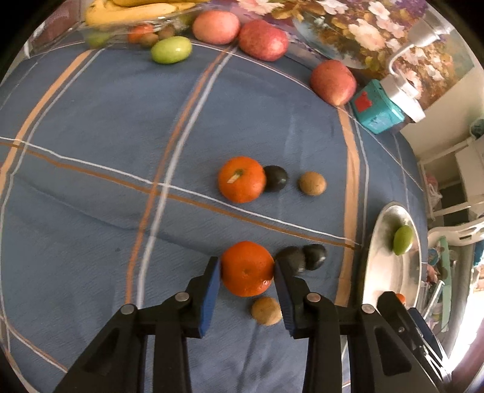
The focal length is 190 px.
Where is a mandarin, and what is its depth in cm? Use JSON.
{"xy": [246, 267], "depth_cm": 11.4}
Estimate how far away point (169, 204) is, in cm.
13.5
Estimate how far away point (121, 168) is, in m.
0.126
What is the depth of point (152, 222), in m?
0.128
